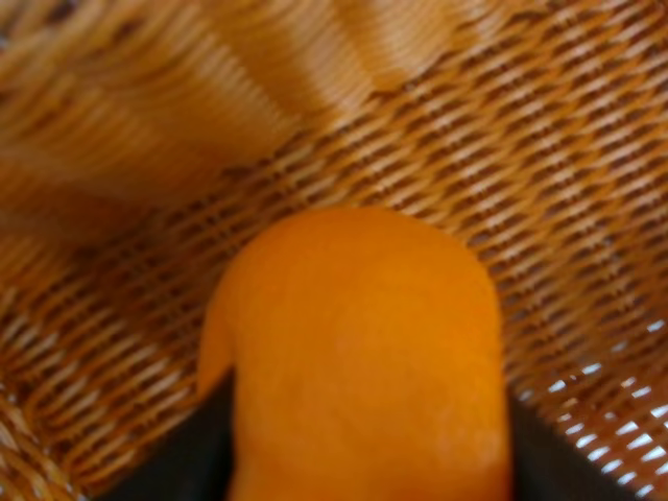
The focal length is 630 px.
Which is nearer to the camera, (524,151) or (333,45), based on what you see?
(333,45)

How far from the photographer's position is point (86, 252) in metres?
0.175

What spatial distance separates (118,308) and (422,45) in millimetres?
109

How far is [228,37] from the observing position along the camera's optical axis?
4.62 inches

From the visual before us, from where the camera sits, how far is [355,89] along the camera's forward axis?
163 mm

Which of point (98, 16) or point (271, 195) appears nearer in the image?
point (98, 16)

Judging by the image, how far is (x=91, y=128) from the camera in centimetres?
12.2

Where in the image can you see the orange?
[365, 355]

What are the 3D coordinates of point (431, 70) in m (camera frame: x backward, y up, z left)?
(-0.173, 0.050, -0.025)

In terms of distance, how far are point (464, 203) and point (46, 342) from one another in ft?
0.408

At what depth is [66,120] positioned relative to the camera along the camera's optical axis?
0.116 metres

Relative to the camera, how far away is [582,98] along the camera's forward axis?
7.05 inches

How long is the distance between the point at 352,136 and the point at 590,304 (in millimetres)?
87

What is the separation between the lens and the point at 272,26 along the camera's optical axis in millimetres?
121

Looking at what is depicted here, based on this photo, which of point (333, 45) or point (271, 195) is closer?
point (333, 45)

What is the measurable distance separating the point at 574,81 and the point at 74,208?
136 mm

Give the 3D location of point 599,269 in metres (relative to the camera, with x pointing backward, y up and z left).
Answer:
(-0.188, -0.004, -0.077)

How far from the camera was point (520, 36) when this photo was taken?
0.571 feet
